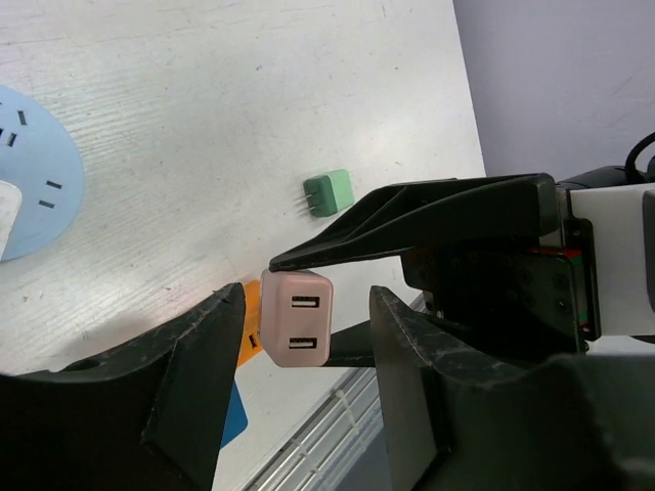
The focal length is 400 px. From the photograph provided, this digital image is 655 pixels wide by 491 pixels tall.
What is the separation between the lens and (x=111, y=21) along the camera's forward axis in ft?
0.94

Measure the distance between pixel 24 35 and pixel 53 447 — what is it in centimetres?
29.9

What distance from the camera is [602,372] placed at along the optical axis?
1.30 inches

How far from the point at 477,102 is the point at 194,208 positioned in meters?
0.57

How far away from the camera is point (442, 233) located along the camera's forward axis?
163mm

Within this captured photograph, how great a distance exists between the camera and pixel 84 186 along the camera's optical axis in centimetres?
25.4

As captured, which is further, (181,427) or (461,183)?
(461,183)

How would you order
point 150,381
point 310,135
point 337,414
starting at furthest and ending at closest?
point 337,414, point 310,135, point 150,381

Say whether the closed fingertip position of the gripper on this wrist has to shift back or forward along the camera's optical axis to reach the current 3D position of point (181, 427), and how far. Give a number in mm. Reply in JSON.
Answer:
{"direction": "back", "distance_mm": 63}

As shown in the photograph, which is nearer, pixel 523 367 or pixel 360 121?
pixel 523 367

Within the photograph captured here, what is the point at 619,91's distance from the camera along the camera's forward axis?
58.0cm

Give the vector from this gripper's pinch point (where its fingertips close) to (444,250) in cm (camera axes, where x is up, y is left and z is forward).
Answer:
(1.6, -6.8, 5.1)

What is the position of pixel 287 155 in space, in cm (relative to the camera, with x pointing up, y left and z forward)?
(9.3, 3.3, 40.1)

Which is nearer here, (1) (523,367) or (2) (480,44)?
(1) (523,367)

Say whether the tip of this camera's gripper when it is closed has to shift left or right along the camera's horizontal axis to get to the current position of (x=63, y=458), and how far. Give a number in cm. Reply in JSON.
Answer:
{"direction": "left", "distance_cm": 2.9}

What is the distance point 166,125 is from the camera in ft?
1.04

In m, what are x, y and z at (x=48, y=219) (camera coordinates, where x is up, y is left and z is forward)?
(0.018, 0.164, 0.241)

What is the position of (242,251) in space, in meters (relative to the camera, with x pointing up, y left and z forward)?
(-0.002, 0.072, 0.370)

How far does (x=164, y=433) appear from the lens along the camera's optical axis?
77 mm

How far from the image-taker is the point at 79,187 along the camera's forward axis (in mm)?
252

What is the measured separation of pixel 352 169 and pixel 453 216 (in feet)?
1.05

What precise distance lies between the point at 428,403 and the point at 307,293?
111 mm

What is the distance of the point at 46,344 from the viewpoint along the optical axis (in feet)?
0.88

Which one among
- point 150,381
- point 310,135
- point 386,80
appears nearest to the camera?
point 150,381

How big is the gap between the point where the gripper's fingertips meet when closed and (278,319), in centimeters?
2.8

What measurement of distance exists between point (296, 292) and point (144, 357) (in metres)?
0.10

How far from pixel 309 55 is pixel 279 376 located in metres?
0.33
